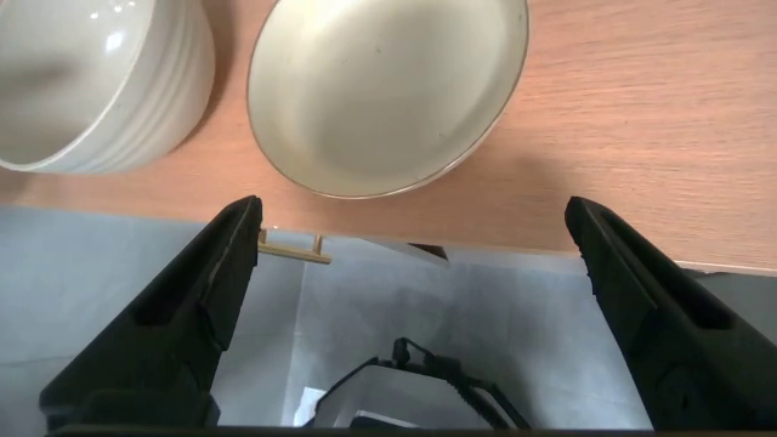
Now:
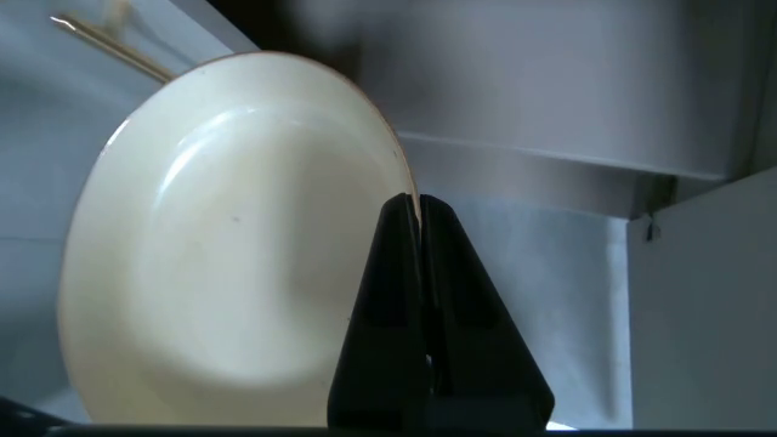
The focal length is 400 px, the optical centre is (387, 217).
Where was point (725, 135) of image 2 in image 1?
hidden
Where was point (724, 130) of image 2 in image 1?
hidden
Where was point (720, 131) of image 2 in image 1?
hidden
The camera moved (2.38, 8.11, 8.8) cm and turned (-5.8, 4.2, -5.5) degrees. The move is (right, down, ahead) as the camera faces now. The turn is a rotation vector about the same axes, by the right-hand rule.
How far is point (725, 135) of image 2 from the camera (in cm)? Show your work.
In image 1: hidden, so can't triangulate
Depth by eye ≈ 34.9 cm
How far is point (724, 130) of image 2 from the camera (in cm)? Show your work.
In image 1: hidden, so can't triangulate
Depth by eye ≈ 35.0 cm
